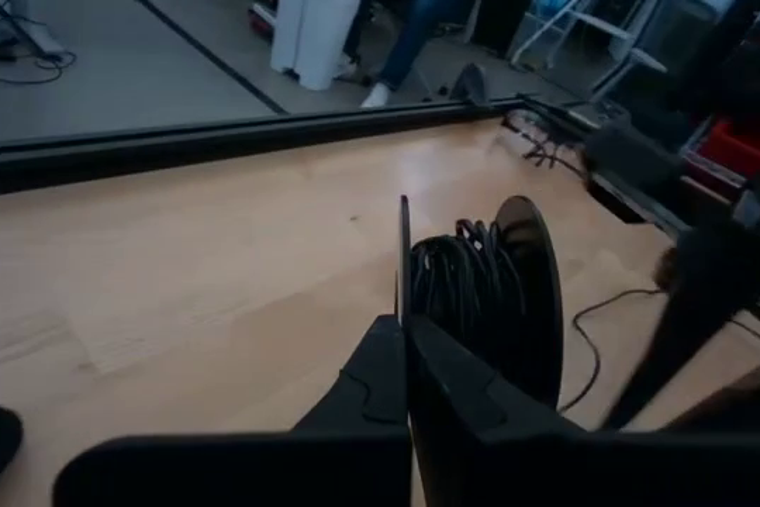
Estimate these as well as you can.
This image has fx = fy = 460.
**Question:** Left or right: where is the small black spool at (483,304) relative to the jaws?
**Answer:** right

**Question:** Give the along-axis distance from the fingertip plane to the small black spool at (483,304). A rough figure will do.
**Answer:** 2 centimetres

